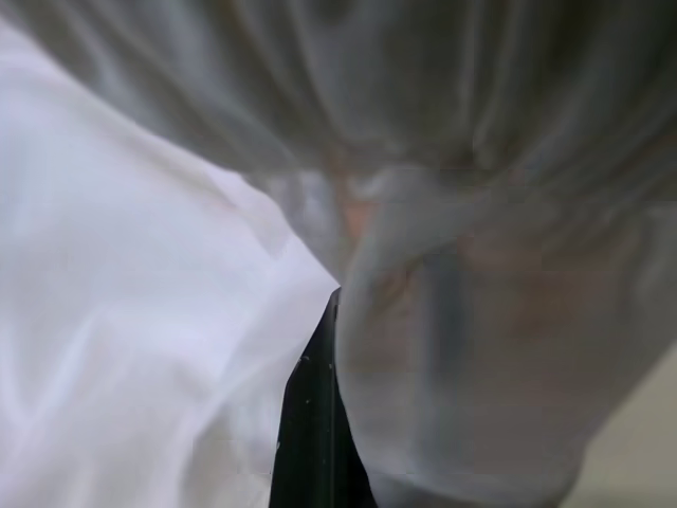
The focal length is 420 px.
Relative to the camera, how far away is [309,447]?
0.064 metres

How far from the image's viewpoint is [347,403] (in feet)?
0.244

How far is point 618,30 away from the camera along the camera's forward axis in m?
0.102

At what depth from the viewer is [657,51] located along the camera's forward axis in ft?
0.337

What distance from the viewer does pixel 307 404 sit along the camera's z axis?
69 mm

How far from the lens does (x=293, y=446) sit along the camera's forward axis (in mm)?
65
